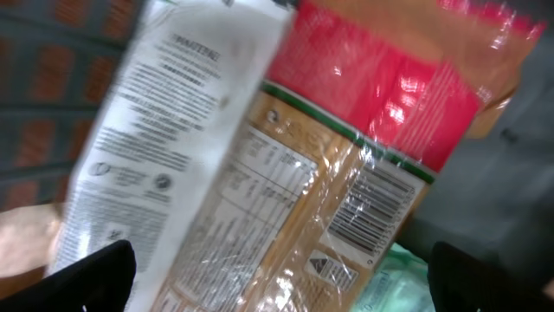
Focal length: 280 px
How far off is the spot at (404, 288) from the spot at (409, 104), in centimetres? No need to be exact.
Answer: 9cm
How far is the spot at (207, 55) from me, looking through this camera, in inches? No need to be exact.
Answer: 5in
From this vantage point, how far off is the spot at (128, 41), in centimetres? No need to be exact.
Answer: 15cm
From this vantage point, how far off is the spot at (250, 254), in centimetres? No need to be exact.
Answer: 12cm
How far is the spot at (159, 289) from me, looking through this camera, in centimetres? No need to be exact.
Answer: 13cm
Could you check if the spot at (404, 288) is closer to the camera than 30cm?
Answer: yes
